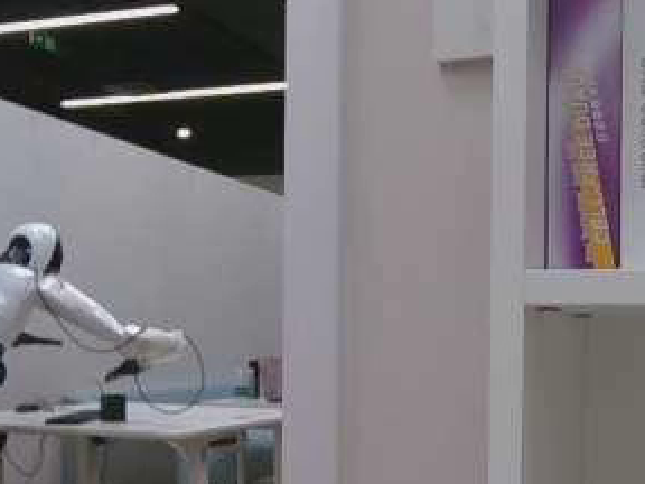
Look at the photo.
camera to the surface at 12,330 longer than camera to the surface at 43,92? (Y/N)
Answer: N
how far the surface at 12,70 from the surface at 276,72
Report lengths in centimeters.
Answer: 222
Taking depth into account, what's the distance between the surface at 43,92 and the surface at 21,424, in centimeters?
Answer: 466
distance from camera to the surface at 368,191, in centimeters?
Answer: 75
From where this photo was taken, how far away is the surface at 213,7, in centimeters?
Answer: 654
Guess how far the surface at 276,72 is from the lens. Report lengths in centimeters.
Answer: 665
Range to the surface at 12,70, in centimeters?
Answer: 741
